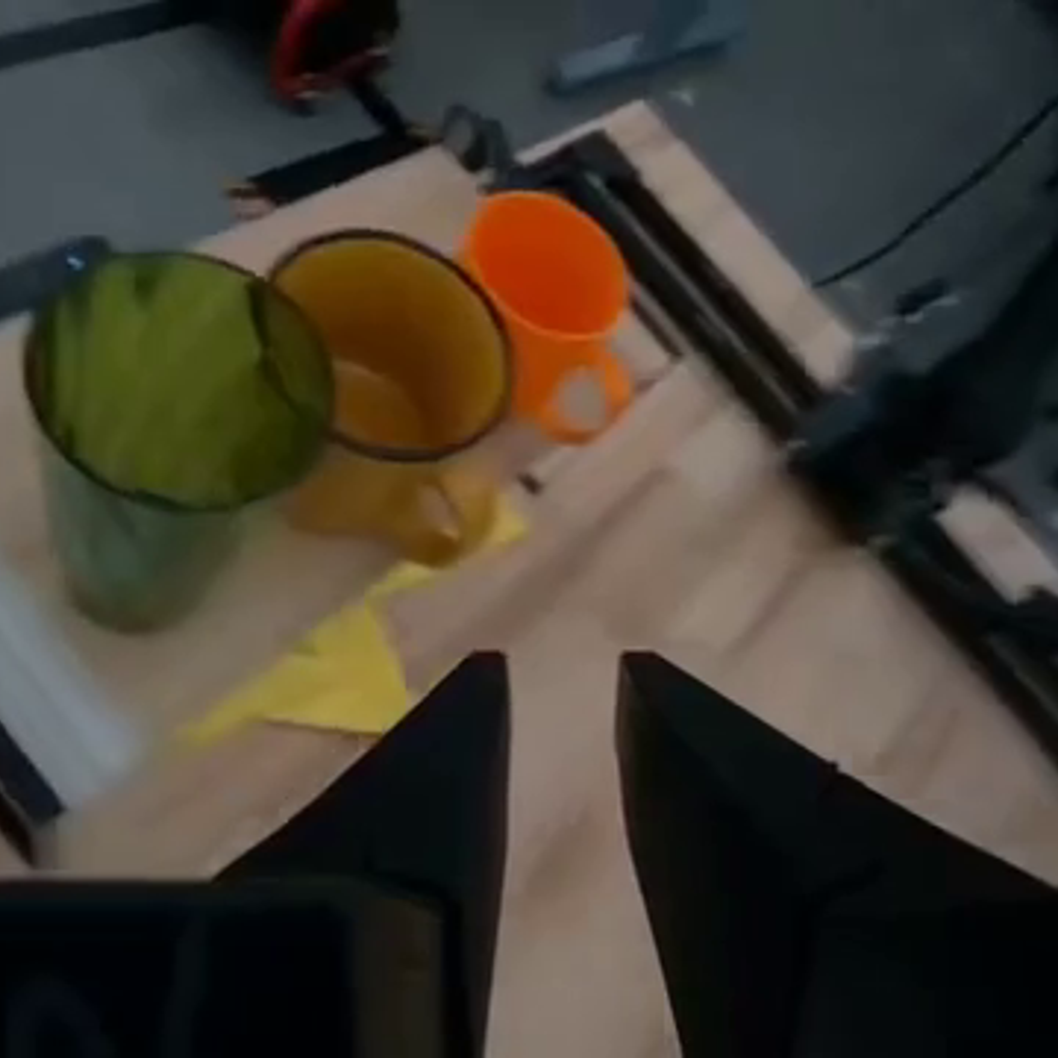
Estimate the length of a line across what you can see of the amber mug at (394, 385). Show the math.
True span ≈ 14.7 cm
Endpoints: (385, 234), (406, 557)
Span in the image = √((406 − 385)² + (557 − 234)²) = 324 px
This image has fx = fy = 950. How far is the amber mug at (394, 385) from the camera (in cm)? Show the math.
Depth = focal length × true span ÷ span in the image = 950 × 14.7 ÷ 324 = 43.1 cm
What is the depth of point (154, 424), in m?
0.36
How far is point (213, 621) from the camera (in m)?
0.41
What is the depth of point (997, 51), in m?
3.37
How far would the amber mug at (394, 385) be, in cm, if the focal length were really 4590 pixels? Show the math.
Depth = focal length × true span ÷ span in the image = 4590 × 14.7 ÷ 324 = 208.2 cm
